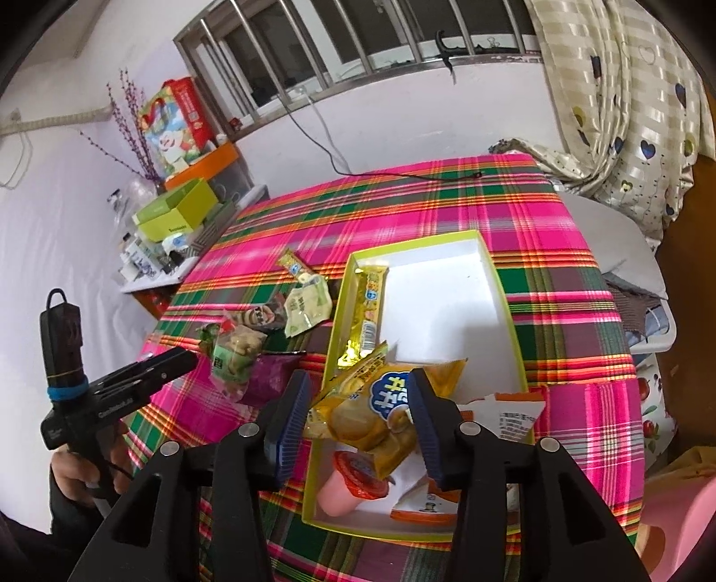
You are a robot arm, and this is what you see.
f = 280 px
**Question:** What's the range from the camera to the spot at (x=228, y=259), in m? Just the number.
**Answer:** 0.538

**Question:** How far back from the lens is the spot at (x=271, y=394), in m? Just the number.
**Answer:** 0.243

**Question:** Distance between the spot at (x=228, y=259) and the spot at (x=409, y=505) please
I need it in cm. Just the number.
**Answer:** 55.3

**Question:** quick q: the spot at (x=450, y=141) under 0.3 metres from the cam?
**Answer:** No.

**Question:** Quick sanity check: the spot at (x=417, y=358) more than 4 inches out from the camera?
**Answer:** Yes.

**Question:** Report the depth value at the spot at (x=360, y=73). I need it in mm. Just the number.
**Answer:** 586

